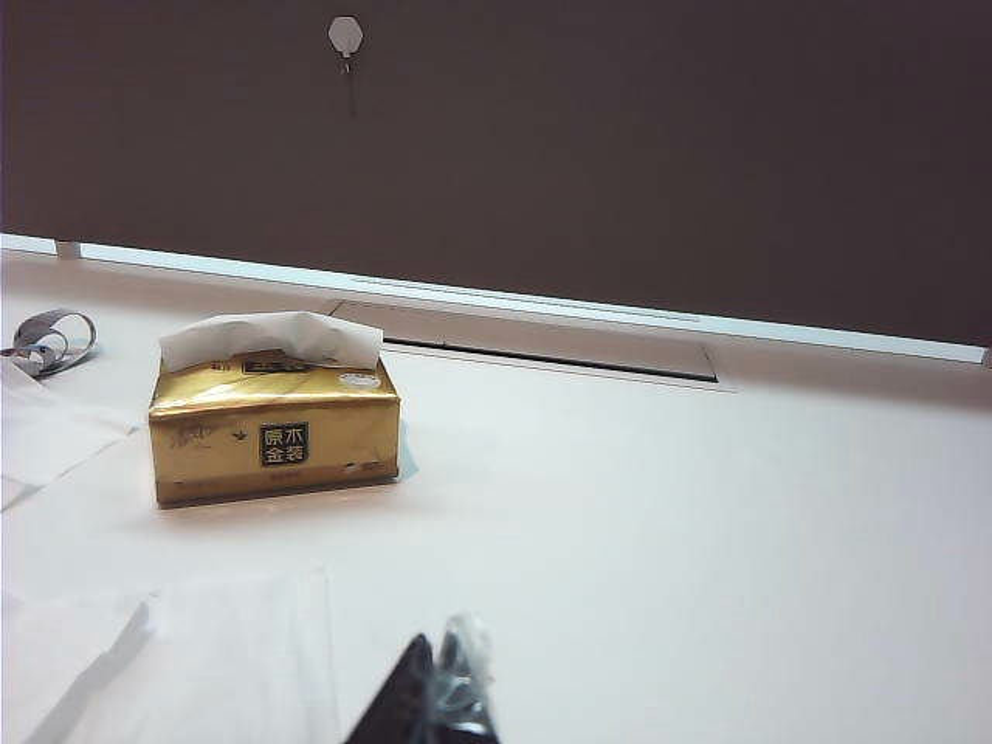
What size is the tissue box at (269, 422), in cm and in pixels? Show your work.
Physical size ≈ 13.2 cm
Edges: (151, 438), (398, 405)
Apparent size = √((398 - 151)² + (438 - 405)²) = 249 px
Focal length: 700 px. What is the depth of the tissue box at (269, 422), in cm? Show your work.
Depth = focal length × physical size / apparent size = 700 × 13.2 / 249 = 37.1 cm
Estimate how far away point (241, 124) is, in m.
0.690
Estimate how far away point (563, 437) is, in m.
0.511
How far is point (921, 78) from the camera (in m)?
0.622
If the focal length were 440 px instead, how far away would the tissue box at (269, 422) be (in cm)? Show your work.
Depth = focal length × physical size / apparent size = 440 × 13.2 / 249 = 23.3 cm
